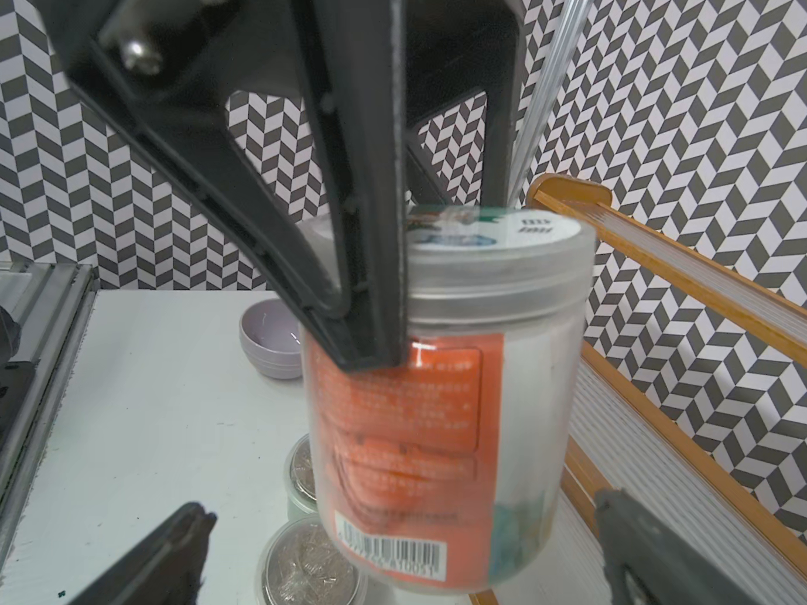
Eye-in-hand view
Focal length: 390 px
Input: How long is a straight line from the fingertips to the container at pixel [310, 584]? Answer in meters. Leave out the unit.
Output: 0.237
